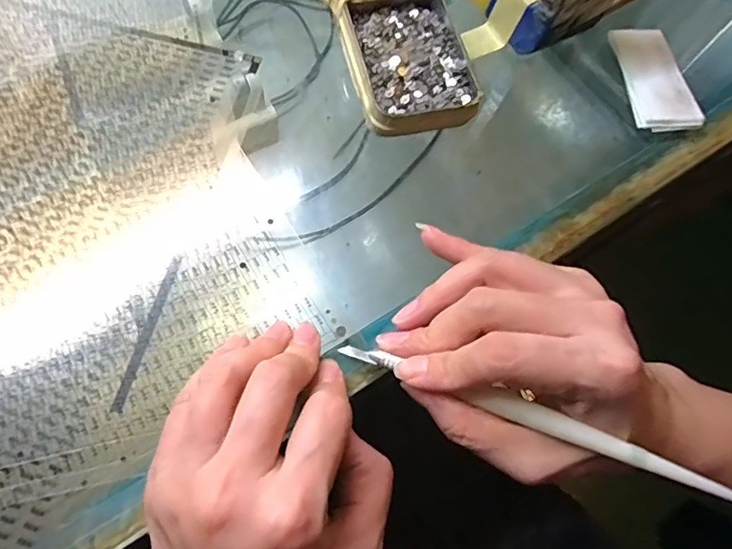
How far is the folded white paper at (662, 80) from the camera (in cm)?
30.0
